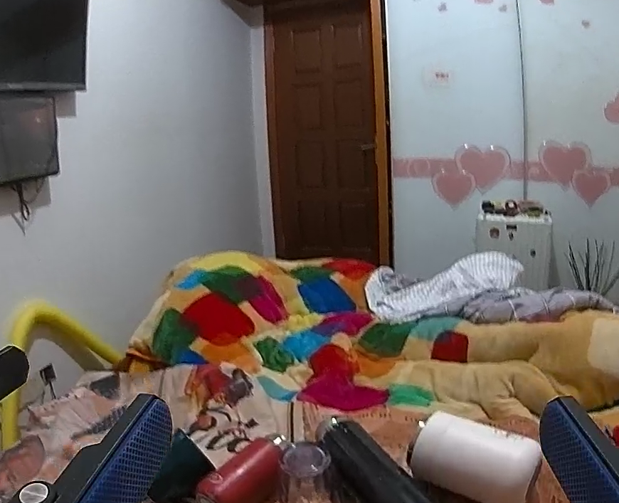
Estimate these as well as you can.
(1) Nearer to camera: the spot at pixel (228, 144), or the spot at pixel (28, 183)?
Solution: spot at pixel (28, 183)
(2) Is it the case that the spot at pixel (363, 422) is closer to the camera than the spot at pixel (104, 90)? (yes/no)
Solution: yes
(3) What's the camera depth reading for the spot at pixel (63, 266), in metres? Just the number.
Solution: 1.52
